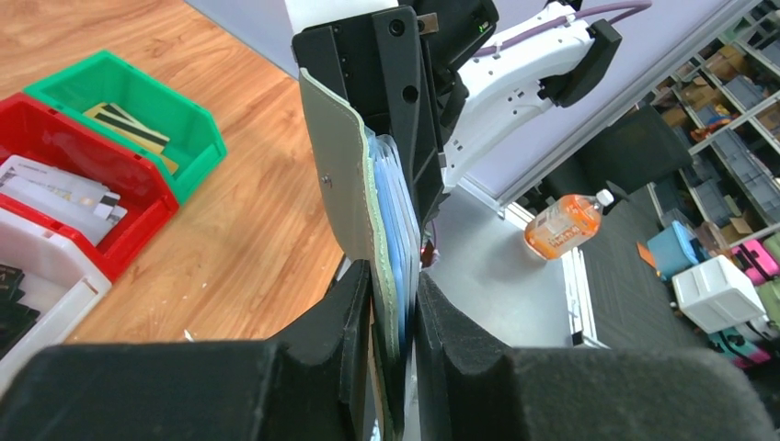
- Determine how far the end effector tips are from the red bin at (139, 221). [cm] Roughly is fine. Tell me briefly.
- That's about 39 cm.
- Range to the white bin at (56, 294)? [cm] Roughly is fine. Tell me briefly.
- Depth: 38 cm.
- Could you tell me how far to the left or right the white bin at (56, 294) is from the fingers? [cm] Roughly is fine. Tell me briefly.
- My estimate is 33 cm left.
